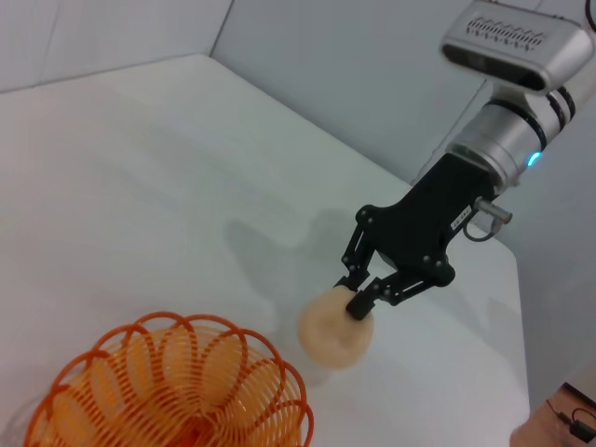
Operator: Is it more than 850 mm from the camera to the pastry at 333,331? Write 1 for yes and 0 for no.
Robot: 0
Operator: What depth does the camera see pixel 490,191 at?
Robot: 40.4 cm
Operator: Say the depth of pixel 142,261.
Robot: 45.0 cm
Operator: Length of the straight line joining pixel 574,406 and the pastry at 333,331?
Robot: 171.0 cm
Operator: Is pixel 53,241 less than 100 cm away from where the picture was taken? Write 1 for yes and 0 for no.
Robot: 1
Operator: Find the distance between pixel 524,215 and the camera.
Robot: 84.8 cm
